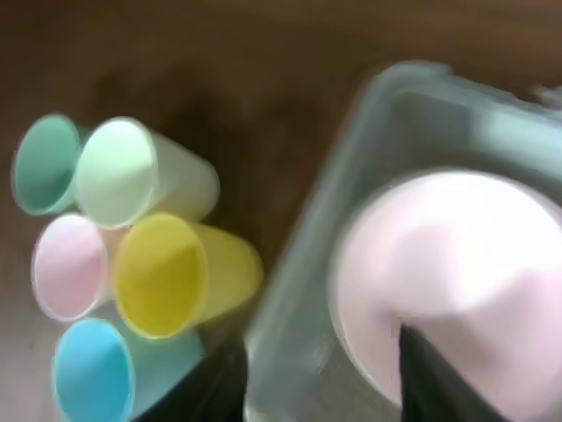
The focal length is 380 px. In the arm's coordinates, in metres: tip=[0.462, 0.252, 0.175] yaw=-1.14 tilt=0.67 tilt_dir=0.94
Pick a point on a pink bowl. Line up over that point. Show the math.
Pink bowl: pixel (466, 263)
Spot straight below the gripper: (393, 305)
Error right in the image ≈ 0.037 m
Error up in the image ≈ 0.023 m
Image right, in the arm's axes = (cos(yaw), sin(yaw)) = (cos(-1.14), sin(-1.14)) = (0.418, -0.909)
Image up, in the arm's axes = (-sin(yaw), cos(yaw)) = (0.909, 0.418)
Move = error right · image right + error up · image up = 0.037 · (0.418, -0.909) + 0.023 · (0.909, 0.418) = (0.036, -0.024) m
Target = tip + move = (0.462, 0.252) + (0.036, -0.024) = (0.498, 0.228) m
Length of the move = √(0.036² + (-0.024)²) = 0.043 m
Already lined up (within 0.02 m)? 0.043 ≥ 0.02, so no
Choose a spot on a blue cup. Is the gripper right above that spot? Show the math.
Blue cup: pixel (112, 373)
Spot straight below the gripper: (393, 305)
Error right in the image ≈ -0.212 m
Error up in the image ≈ -0.060 m
Image right, in the arm's axes = (cos(yaw), sin(yaw)) = (cos(-1.14), sin(-1.14)) = (0.418, -0.909)
Image up, in the arm's axes = (-sin(yaw), cos(yaw)) = (0.909, 0.418)
Move = error right · image right + error up · image up = -0.212 · (0.418, -0.909) + (-0.060) · (0.909, 0.418) = (-0.143, 0.168) m
Target = tip + move = (0.462, 0.252) + (-0.143, 0.168) = (0.319, 0.420) m
Length of the move = √((-0.143)² + 0.168²) = 0.221 m
Lined up (within 0.02 m)? 0.221 ≥ 0.02, so no
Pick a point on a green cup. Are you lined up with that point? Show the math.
Green cup: pixel (48, 154)
Spot straight below the gripper: (393, 305)
Error right in the image ≈ -0.289 m
Error up in the image ≈ 0.114 m
Image right, in the arm's axes = (cos(yaw), sin(yaw)) = (cos(-1.14), sin(-1.14)) = (0.418, -0.909)
Image up, in the arm's axes = (-sin(yaw), cos(yaw)) = (0.909, 0.418)
Move = error right · image right + error up · image up = -0.289 · (0.418, -0.909) + 0.114 · (0.909, 0.418) = (-0.017, 0.310) m
Target = tip + move = (0.462, 0.252) + (-0.017, 0.310) = (0.445, 0.562) m
Length of the move = √((-0.017)² + 0.310²) = 0.310 m
Lined up (within 0.02 m)? 0.310 ≥ 0.02, so no
